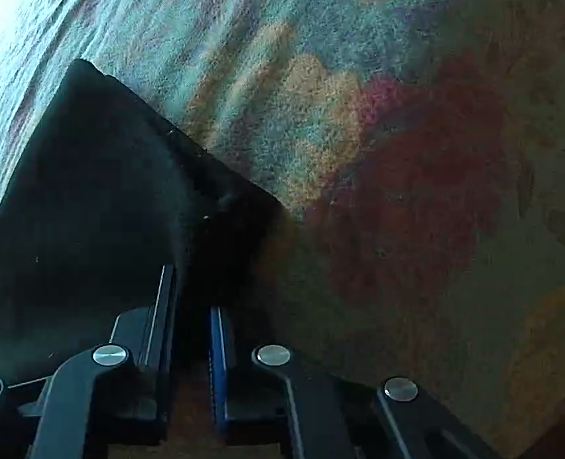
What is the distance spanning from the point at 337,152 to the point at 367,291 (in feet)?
0.12

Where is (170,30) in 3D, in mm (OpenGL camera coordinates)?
(-47, 86, -158)

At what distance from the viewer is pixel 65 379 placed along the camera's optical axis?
6.5cm

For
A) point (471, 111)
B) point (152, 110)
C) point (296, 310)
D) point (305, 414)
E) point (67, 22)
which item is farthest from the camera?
point (67, 22)

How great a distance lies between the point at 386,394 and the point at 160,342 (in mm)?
49

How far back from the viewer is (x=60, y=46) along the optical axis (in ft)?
0.84

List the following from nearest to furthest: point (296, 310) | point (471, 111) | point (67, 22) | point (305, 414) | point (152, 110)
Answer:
point (305, 414) < point (471, 111) < point (296, 310) < point (152, 110) < point (67, 22)

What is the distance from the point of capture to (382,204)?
97 mm

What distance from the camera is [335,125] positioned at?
0.337 feet

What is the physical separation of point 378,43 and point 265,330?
84mm

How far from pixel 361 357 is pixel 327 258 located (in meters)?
0.03

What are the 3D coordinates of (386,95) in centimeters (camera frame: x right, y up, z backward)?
(2.6, 3.2, -9.5)

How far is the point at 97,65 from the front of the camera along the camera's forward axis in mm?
197

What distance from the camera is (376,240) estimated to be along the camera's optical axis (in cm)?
9.8

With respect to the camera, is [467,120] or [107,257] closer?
[467,120]

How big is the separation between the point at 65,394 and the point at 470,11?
11.9cm

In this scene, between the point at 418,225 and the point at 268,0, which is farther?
the point at 268,0

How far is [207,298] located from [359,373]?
54 millimetres

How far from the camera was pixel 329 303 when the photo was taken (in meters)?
0.11

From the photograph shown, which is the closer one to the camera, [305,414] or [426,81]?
[305,414]

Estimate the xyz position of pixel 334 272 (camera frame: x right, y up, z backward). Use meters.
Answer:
(0.014, -0.011, -0.105)

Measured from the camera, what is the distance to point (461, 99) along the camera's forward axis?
0.282ft

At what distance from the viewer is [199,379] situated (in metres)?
0.12
